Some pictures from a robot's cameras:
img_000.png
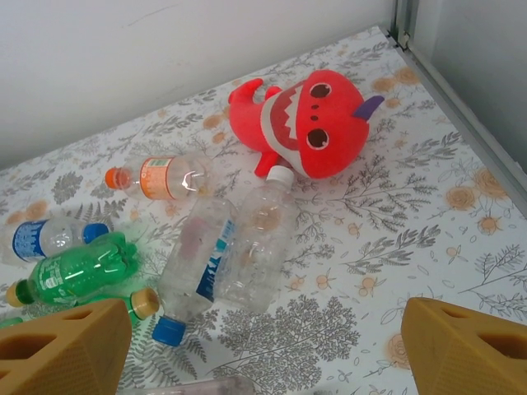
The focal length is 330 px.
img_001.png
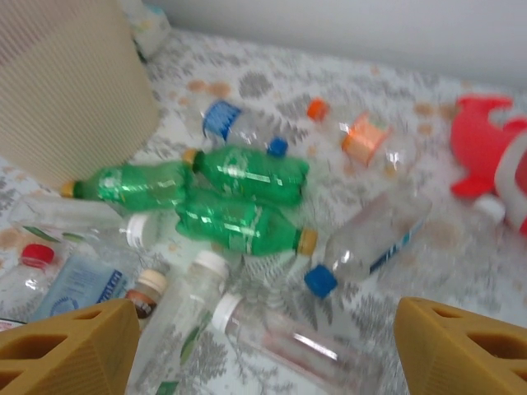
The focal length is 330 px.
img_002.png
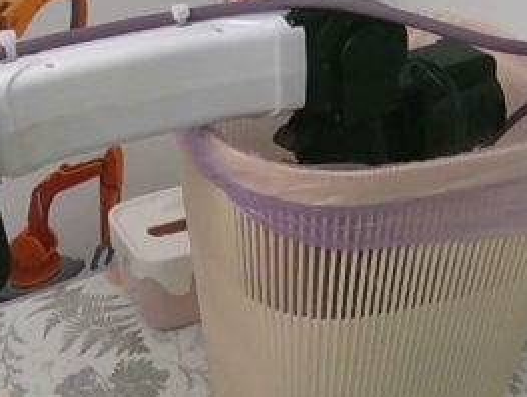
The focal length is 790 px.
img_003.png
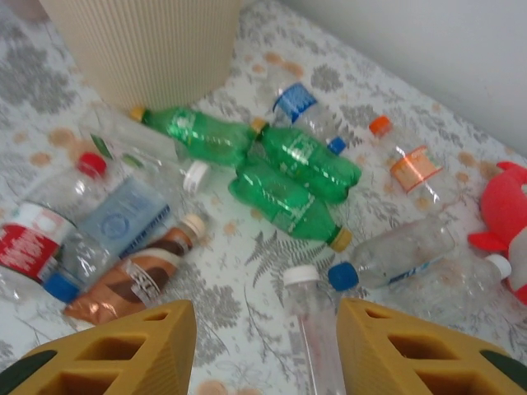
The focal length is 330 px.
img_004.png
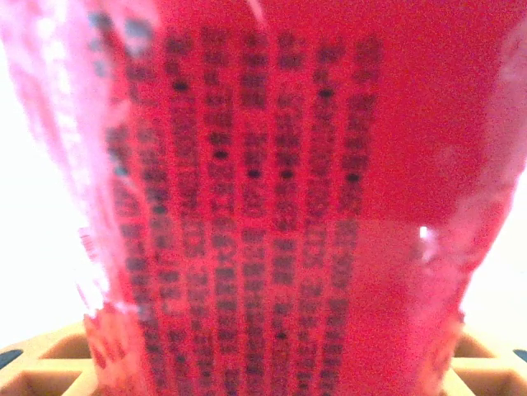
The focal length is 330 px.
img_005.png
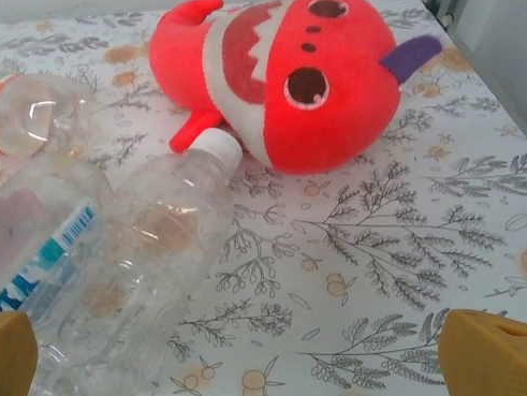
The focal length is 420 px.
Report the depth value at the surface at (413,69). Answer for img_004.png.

That's 3.7cm.

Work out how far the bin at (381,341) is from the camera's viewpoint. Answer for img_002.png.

Depth: 49.2cm.

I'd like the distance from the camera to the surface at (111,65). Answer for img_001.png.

Maybe 37.4cm.

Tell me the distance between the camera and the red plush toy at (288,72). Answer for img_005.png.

Close to 22.9cm.

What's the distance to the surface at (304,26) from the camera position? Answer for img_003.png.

It's roughly 59.5cm from the lens.

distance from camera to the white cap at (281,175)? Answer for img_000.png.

37.6cm from the camera.

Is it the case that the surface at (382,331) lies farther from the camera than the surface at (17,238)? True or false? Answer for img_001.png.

false

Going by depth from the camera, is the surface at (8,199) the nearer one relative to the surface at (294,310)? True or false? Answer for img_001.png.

false

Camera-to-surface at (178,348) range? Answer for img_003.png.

7.7cm, roughly.

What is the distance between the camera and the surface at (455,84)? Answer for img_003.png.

About 57.5cm from the camera.

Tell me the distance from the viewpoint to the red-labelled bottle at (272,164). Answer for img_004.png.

It's 4.1cm away.

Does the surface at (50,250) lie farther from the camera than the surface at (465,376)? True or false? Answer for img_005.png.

true

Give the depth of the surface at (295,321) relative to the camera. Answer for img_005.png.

22.6cm.

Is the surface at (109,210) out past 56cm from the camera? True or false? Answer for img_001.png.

false

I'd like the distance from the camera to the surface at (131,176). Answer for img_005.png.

Depth: 21.4cm.

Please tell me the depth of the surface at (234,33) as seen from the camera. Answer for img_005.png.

25.1cm.

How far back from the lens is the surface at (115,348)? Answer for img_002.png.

It's 75.1cm away.

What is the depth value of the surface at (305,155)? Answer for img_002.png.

Maybe 50.6cm.

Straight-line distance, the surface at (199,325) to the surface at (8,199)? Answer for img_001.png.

34.7cm or so.

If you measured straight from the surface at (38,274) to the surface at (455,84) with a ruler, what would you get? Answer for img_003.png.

They're about 68.0cm apart.

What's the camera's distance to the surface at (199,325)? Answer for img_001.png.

Somewhere near 32.0cm.

